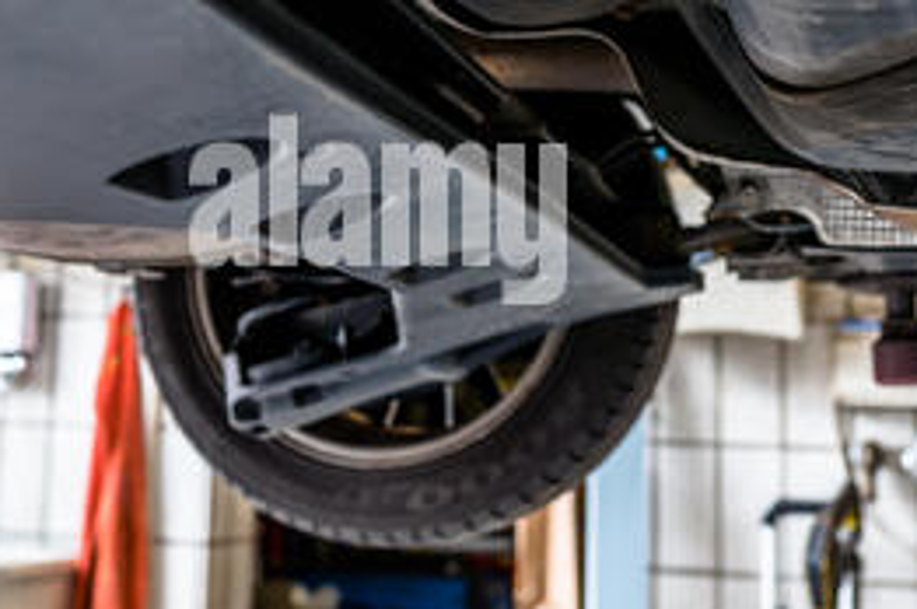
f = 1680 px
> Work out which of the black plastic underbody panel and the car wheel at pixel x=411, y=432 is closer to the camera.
black plastic underbody panel
